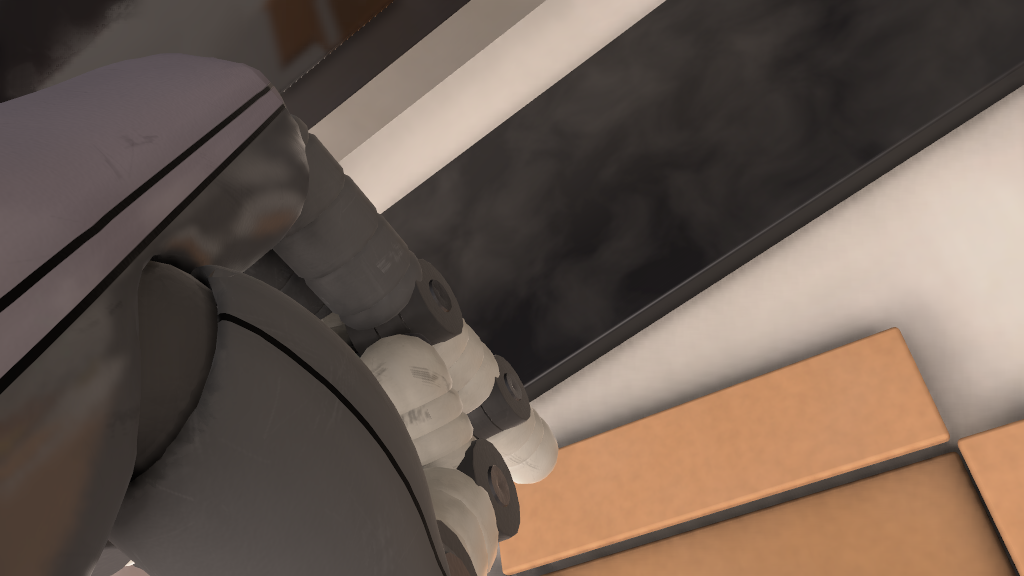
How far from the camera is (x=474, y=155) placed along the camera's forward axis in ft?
1.701

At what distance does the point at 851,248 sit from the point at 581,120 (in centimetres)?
17.7

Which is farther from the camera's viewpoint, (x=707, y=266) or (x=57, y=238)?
(x=707, y=266)

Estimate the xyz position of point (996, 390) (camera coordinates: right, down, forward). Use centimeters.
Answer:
(19.1, 4.0, 31.9)

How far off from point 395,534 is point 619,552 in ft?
0.978

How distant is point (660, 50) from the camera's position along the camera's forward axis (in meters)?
0.474

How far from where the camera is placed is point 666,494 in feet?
1.144

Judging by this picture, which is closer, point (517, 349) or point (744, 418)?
point (744, 418)

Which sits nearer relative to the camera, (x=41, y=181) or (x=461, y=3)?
(x=41, y=181)

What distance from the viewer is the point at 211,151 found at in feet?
0.305

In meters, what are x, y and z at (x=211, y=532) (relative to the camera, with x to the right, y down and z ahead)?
(-0.028, 0.023, 0.075)

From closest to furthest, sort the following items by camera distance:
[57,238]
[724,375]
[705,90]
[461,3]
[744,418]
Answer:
[57,238] → [744,418] → [724,375] → [461,3] → [705,90]

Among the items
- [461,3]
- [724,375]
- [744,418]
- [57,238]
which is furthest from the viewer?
[461,3]

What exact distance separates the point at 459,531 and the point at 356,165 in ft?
1.706

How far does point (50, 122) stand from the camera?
0.078 metres

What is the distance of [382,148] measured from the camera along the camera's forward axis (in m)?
0.599

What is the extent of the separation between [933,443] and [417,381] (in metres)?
0.252

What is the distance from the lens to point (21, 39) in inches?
13.71

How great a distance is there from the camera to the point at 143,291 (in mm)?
73

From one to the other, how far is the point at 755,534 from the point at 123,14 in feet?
1.150

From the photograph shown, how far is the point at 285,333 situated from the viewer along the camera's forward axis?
7.9 centimetres

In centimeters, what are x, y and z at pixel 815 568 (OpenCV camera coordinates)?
(11.9, 11.0, 31.9)

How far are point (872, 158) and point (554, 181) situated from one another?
0.172 m
